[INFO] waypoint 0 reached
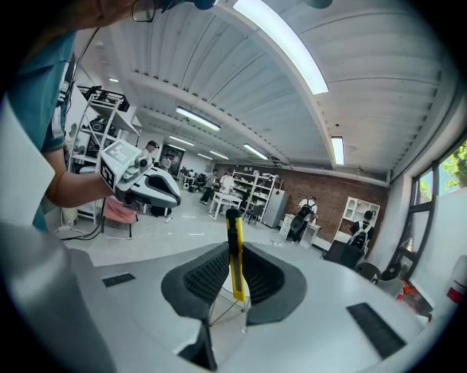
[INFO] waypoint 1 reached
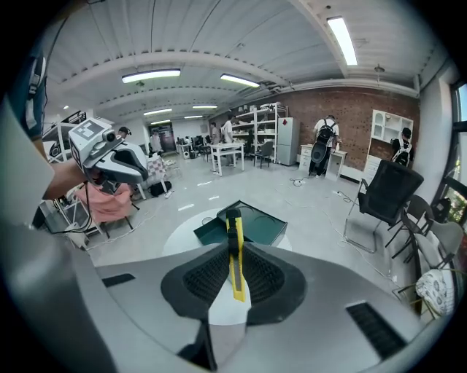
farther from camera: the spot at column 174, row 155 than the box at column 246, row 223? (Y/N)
Y.

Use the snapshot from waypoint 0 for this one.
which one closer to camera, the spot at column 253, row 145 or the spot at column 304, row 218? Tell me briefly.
the spot at column 304, row 218

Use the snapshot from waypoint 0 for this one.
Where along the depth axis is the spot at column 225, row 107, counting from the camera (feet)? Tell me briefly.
8.6 ft, roughly.

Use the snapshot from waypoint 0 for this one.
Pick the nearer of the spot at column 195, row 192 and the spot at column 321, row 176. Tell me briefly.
Going with the spot at column 321, row 176.

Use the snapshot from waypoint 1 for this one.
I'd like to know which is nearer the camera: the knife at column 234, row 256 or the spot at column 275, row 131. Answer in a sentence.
The knife at column 234, row 256 is nearer.

